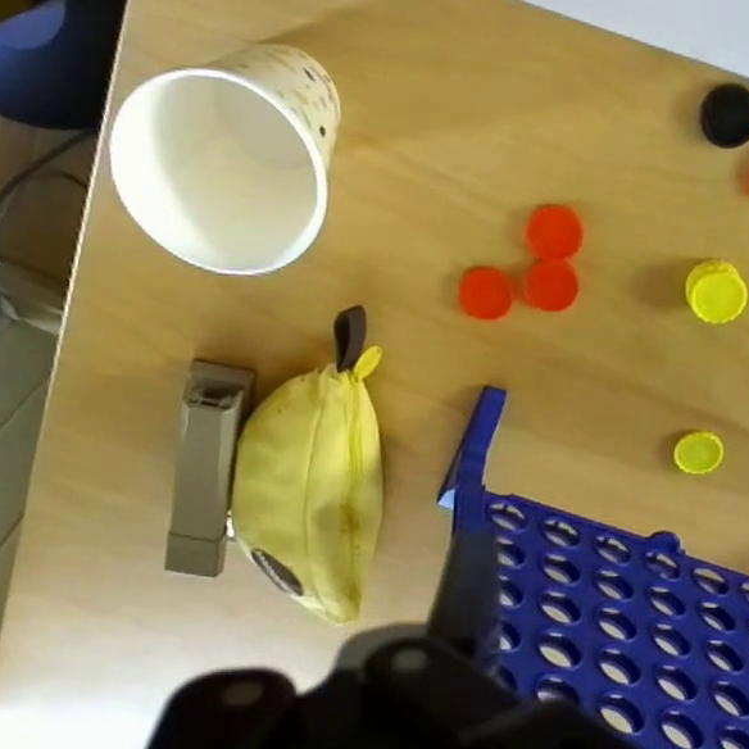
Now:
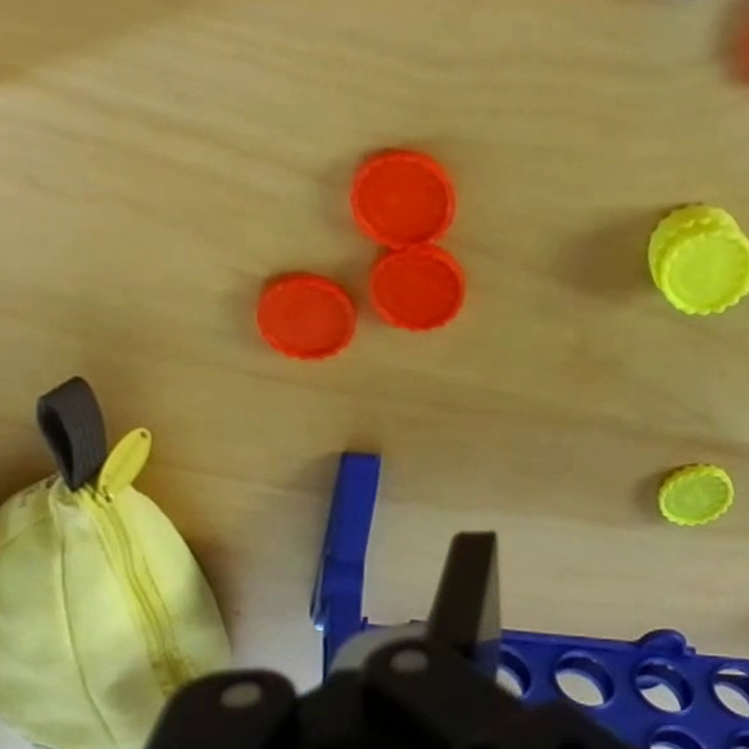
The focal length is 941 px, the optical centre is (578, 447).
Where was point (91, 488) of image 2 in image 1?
[349, 372]
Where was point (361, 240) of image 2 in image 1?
[526, 253]
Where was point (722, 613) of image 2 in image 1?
[708, 552]
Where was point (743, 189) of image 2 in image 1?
[744, 254]
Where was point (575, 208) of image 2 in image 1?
[647, 251]
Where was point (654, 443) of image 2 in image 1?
[676, 410]
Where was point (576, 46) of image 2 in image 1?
[660, 164]
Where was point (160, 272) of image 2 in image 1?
[413, 256]
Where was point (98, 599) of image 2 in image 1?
[330, 445]
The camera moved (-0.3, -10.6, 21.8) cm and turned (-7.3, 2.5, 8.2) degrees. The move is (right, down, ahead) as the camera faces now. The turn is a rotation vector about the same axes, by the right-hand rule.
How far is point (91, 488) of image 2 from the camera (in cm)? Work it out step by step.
Same point in image 1: (349, 372)
Lens distortion: small
Without the rotation = (349, 372) rotated by (7.3, -2.5, -8.2) degrees = (284, 286)
Disparity in y = 286 - 488 = -202 px
Pixels from centre = 286 - 447 = -161 px
Depth = (focal length * move down - pixels from centre * move ahead) / disparity = (941 * (-10.6) - (-161) * 21.8) / (-202) = (-9974.6 - (-3509.8)) / (-202) = -6464.8 / (-202) = 32.0 cm
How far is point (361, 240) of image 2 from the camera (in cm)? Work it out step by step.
Same point in image 1: (526, 253)
Lens distortion: small
Without the rotation = (526, 253) rotated by (7.3, -2.5, -8.2) degrees = (445, 136)
Disparity in y = 136 - 240 = -104 px
Pixels from centre = 136 - 447 = -311 px
Depth = (focal length * move down - pixels from centre * move ahead) / disparity = (941 * (-10.6) - (-311) * 21.8) / (-104) = (-9974.6 - (-6779.8)) / (-104) = -3194.8 / (-104) = 30.7 cm
